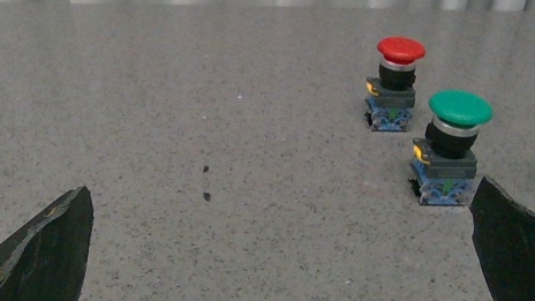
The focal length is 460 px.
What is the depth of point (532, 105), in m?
0.447
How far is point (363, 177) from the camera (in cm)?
35.0
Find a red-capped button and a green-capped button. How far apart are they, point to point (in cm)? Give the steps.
Red-capped button: pixel (400, 51), depth ≈ 37.2 cm
Green-capped button: pixel (461, 108), depth ≈ 29.4 cm
Offset in the image plane ≈ 4.7 cm
Depth offset = 37.2 − 29.4 = 7.8 cm
Distance = √(offset in the image plane² + depth offset²) = √(4.7² + 7.8²) = 9.1 cm
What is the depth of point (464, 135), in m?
0.292
